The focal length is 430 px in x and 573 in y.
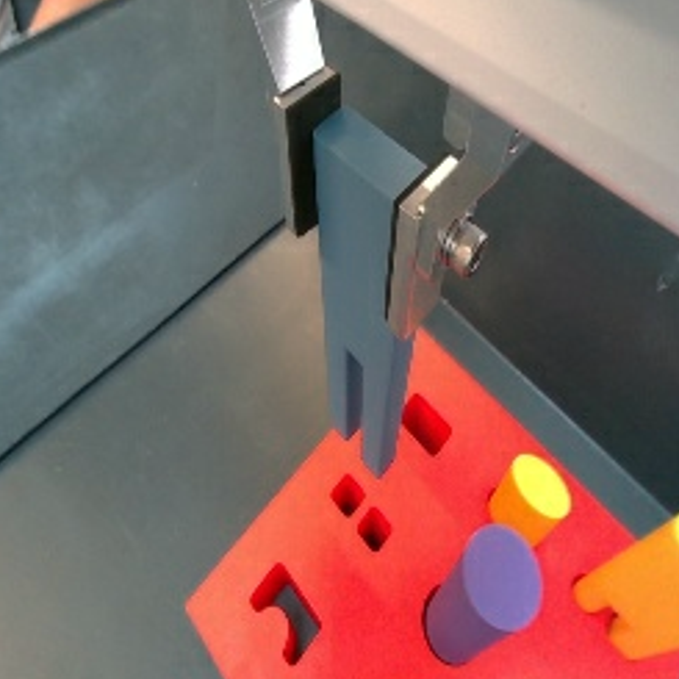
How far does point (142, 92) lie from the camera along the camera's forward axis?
40.8cm

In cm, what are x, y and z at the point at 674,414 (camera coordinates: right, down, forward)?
(24.8, 4.1, 31.6)

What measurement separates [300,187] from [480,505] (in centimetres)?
22.2

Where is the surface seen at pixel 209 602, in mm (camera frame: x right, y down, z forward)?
(-82, 124, 269)

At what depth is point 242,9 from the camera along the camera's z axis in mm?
451

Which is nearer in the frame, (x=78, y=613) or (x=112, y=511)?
(x=78, y=613)

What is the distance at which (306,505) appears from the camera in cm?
29.5

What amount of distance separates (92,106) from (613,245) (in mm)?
443

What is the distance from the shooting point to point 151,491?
0.35m

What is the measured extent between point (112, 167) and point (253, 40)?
0.18m

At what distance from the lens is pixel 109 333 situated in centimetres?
39.7

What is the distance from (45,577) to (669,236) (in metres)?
0.48

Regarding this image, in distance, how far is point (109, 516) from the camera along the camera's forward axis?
0.34 meters

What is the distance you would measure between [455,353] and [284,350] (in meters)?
0.16

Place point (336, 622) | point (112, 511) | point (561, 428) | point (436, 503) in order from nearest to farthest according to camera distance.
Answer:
point (336, 622), point (436, 503), point (112, 511), point (561, 428)

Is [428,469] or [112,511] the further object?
[112,511]

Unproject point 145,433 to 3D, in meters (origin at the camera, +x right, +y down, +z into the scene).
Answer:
(-0.168, 0.061, 0.373)

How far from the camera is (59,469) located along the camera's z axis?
359 millimetres

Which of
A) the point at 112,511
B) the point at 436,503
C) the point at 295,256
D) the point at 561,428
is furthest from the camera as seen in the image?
the point at 295,256

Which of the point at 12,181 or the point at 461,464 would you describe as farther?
the point at 12,181

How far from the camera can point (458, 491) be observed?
29.9 centimetres

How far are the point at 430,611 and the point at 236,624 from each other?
0.12m

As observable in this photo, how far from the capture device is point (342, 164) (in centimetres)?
13.3
